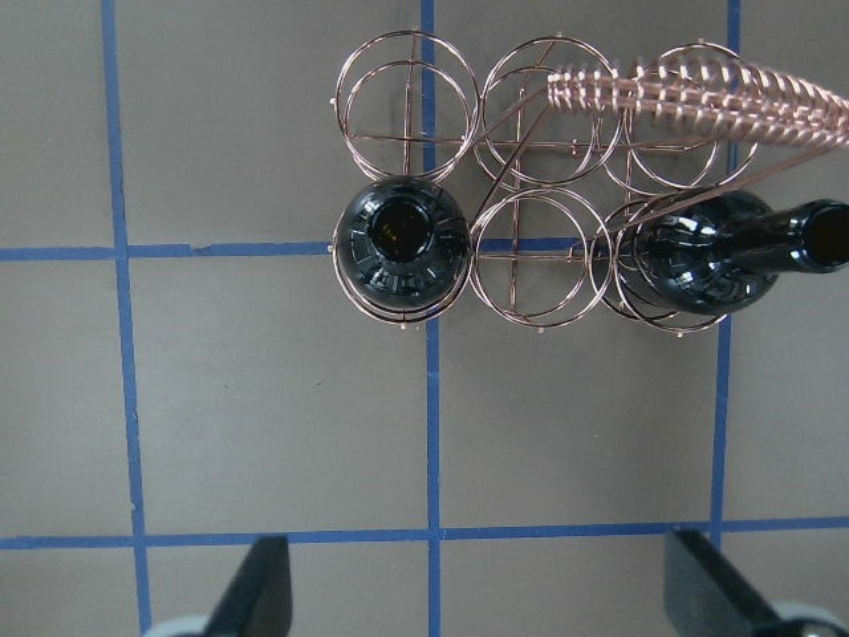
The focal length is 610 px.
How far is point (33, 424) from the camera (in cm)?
49.5
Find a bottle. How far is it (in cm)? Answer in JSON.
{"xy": [402, 248], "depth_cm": 23.4}
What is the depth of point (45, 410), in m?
0.494
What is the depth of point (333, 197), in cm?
48.1
